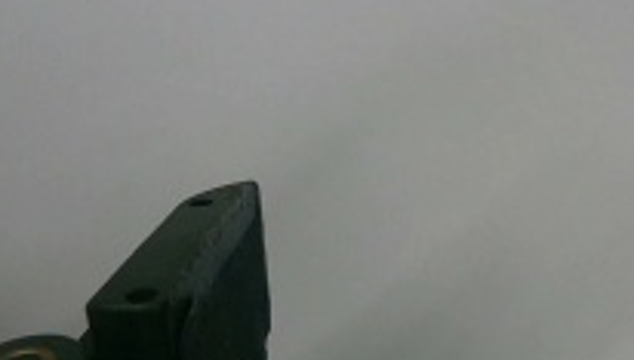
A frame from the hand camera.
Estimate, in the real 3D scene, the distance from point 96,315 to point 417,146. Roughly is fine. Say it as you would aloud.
Twelve centimetres.
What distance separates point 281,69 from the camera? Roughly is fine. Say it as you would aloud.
Nineteen centimetres.
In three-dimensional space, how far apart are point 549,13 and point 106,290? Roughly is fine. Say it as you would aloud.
Seventeen centimetres.
